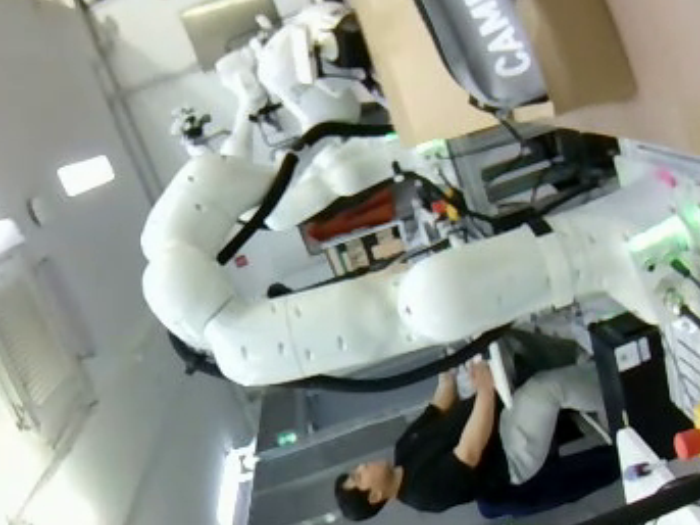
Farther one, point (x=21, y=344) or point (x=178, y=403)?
Point (x=178, y=403)

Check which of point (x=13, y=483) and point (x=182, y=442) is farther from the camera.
Point (x=182, y=442)

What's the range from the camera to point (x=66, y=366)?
Approx. 3.15 metres

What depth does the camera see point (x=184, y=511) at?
Approx. 3.78 metres

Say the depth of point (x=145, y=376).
Approx. 4.00 metres

